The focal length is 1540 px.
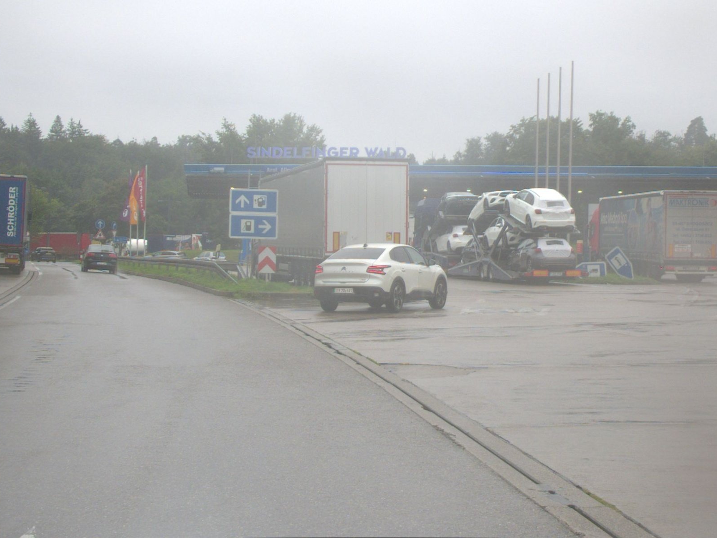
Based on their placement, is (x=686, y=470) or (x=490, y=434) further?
(x=490, y=434)

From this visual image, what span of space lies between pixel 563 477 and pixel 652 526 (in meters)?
1.93

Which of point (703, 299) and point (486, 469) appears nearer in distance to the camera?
point (486, 469)

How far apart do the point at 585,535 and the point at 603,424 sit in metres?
5.05

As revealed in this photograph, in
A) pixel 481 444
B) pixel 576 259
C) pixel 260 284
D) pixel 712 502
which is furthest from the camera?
pixel 576 259

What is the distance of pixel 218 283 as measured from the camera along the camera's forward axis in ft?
156

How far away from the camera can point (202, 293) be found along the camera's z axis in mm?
47564

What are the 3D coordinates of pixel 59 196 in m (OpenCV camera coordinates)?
(-12.14, -2.93, 62.33)

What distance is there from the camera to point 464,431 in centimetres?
1255

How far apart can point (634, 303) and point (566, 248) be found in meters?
6.84

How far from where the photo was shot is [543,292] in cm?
5805

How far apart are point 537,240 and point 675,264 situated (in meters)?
6.40

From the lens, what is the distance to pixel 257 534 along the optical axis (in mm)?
8053

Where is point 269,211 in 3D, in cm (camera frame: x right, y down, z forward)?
(-275, -177, 4778)

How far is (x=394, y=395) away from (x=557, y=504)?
6658mm

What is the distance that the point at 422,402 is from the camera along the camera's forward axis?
15.0 meters

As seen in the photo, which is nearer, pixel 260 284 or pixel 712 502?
pixel 712 502

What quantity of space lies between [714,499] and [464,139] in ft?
119

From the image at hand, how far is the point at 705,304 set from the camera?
66506 millimetres

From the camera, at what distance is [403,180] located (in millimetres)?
45243

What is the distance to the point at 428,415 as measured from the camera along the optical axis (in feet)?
45.3

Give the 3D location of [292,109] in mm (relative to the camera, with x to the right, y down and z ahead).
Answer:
(-2043, -4889, 47433)

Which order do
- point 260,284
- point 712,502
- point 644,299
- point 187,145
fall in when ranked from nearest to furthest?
point 712,502 < point 260,284 < point 187,145 < point 644,299
